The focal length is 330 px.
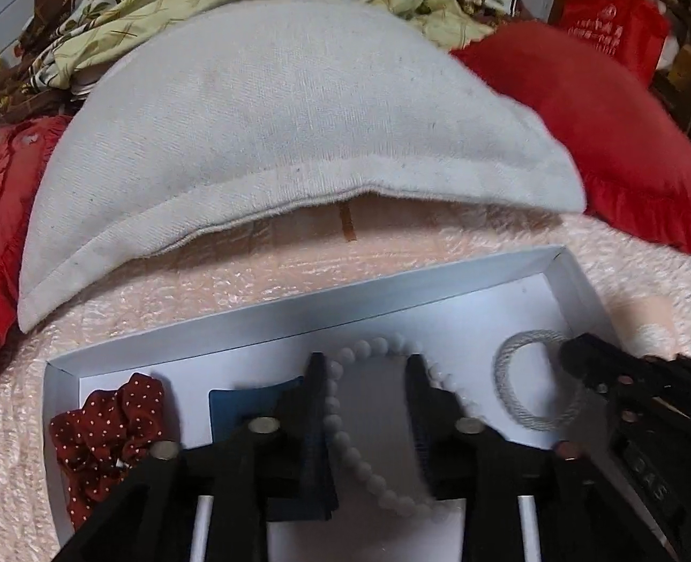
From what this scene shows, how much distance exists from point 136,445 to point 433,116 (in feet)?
0.731

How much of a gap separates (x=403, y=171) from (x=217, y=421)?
145mm

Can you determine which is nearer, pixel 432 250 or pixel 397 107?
pixel 397 107

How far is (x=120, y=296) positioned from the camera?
7.61 inches

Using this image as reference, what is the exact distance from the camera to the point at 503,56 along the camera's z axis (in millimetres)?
280

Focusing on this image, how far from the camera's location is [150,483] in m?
0.054

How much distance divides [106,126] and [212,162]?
0.094 meters

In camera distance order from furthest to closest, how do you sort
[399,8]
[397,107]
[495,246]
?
[399,8], [495,246], [397,107]

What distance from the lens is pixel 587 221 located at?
22.0cm

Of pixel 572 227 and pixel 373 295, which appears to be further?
pixel 572 227

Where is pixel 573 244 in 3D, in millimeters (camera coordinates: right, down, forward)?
(169, -28, 202)

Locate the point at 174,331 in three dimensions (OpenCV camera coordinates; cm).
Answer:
(-8.8, 2.5, 15.1)

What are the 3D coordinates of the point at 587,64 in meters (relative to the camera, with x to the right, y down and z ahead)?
(0.262, -0.242, 0.230)

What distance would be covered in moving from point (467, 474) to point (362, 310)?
0.387 feet

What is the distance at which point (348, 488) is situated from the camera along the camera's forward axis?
137 mm

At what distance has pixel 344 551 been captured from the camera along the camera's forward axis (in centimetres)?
12.1

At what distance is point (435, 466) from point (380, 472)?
3.46 inches

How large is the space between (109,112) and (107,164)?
4.6cm

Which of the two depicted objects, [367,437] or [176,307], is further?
[176,307]

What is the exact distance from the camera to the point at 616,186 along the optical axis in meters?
0.220

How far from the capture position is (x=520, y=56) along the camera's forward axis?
26.3cm

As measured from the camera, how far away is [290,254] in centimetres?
20.8

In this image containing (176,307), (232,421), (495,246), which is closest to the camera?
(232,421)
